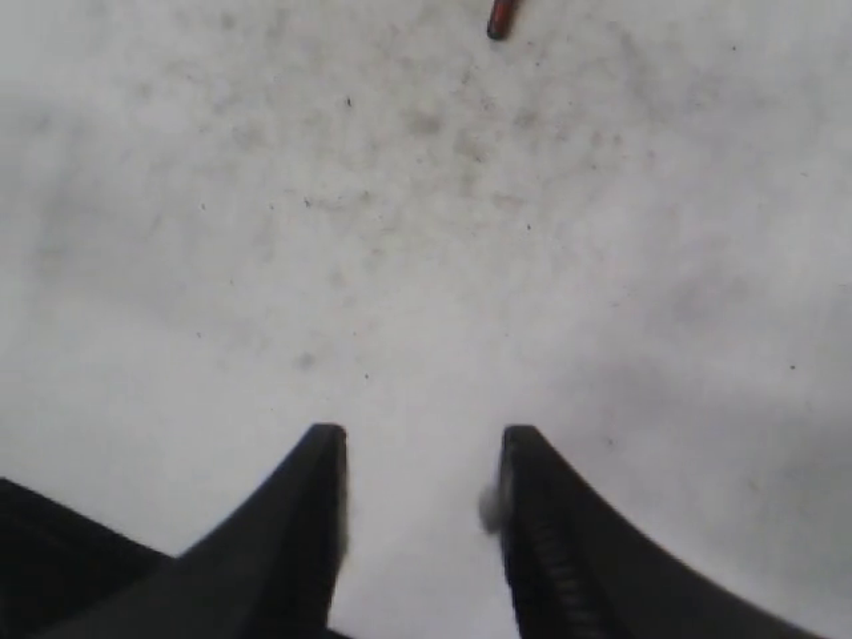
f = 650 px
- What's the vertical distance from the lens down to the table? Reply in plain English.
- The camera is at 0.306 m.
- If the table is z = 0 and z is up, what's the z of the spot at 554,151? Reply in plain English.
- It's 0.000 m up.
